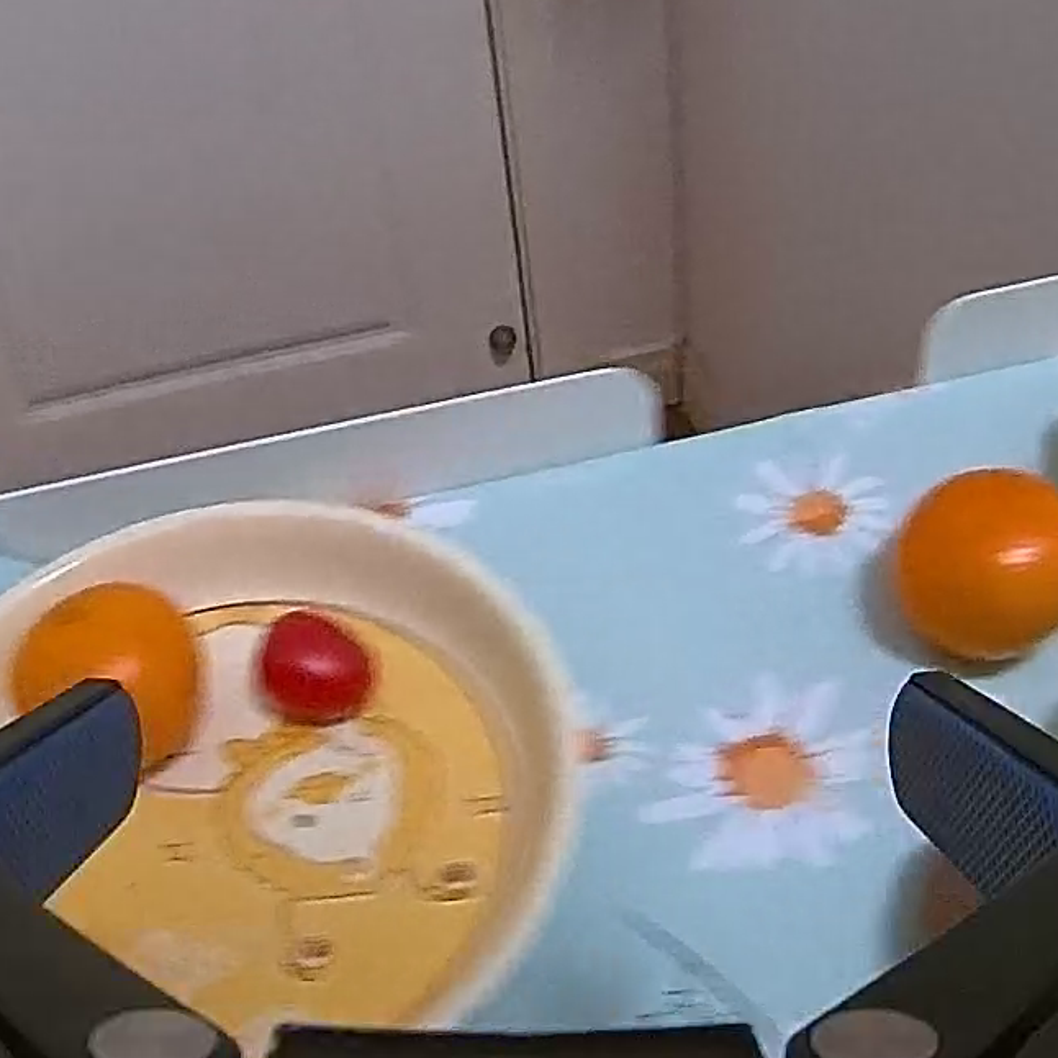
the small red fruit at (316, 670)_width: 33 millimeters
